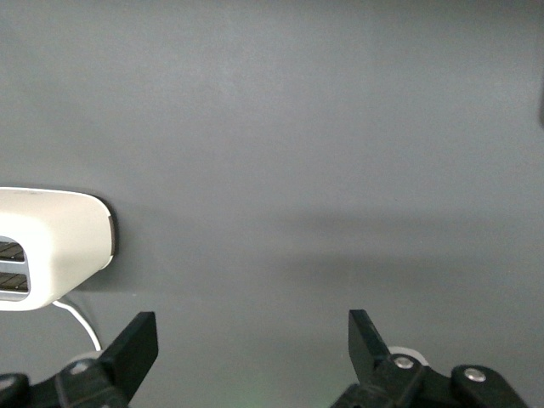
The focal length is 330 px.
Input: depth of the surface at <276, 339>
Round it.
Output: Estimated at 59 centimeters.
Input: Determine the distance from the surface at <480, 155> to the surface at <312, 344>. Round it.
Output: 42 centimeters or so.
Input: Tell me the distance from the camera to the surface at <20, 101>. Round it.
Output: Somewhere near 51 centimeters.
Input: Is the surface at <312, 344> more remote from the camera than the surface at <480, 155>? Answer yes or no.
Output: yes
Input: How much distance lies between the surface at <529, 290> and the surface at <297, 177>, point to point? Round it.
Output: The distance is about 44 centimeters.
Input: How far is it from the surface at <276, 339> over to the surface at <20, 101>? Round it.
Output: They're about 58 centimeters apart.
Input: If I'm looking through this camera, how far away is the surface at <529, 290>? Round it.
Output: I'd estimate 55 centimeters.
Input: If I'm looking through this camera, how far away is the surface at <297, 177>? Round it.
Output: I'd estimate 52 centimeters.
